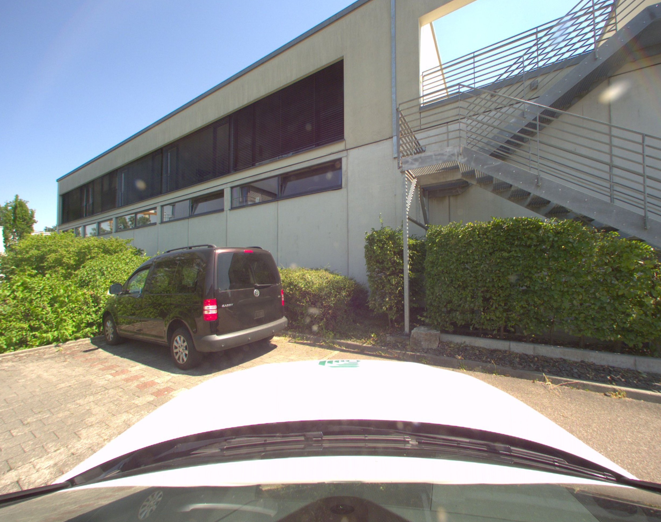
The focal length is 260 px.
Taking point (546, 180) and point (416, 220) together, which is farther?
point (416, 220)

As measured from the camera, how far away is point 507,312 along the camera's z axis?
4.01 m

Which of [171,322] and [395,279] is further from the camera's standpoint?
[395,279]

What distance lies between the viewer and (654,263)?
3763mm

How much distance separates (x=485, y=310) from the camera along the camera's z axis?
4227mm

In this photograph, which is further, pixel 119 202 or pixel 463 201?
pixel 119 202

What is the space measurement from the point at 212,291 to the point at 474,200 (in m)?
5.97

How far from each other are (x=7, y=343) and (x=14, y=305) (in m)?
0.70

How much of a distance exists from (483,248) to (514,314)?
1.09m

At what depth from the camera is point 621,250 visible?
3.84 meters

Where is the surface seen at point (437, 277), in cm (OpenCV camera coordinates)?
(183, 29, 441)

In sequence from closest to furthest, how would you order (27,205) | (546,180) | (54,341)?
1. (546,180)
2. (54,341)
3. (27,205)

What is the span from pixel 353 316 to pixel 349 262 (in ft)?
8.02

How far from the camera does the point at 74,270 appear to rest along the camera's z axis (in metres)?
11.0

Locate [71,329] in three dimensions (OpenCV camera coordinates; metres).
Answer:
(-5.46, 1.44, 5.61)

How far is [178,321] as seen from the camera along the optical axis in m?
4.23

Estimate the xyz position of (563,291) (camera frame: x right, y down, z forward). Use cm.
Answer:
(323, 41, 352)

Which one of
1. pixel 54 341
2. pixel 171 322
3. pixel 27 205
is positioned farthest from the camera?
pixel 27 205

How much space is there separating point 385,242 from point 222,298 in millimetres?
2998

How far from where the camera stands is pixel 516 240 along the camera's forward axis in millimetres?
3827

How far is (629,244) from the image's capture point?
323cm

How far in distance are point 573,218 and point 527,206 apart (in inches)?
34.9

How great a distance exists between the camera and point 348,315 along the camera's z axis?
561 cm
